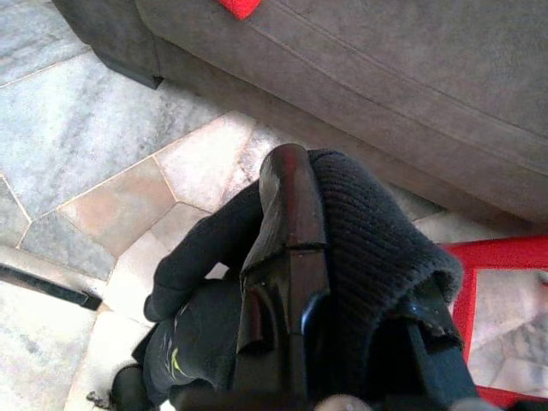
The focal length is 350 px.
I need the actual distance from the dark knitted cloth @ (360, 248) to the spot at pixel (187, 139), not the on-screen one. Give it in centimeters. I'd say 72.1 cm.
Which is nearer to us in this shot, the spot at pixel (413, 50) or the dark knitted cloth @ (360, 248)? The dark knitted cloth @ (360, 248) sits closer.
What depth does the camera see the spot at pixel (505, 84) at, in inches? Around 15.6 in.
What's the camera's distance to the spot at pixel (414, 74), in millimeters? Somewhere near 404 mm.
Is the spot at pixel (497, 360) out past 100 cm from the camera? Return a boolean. False
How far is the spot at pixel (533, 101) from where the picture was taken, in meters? About 0.400 m from the camera.
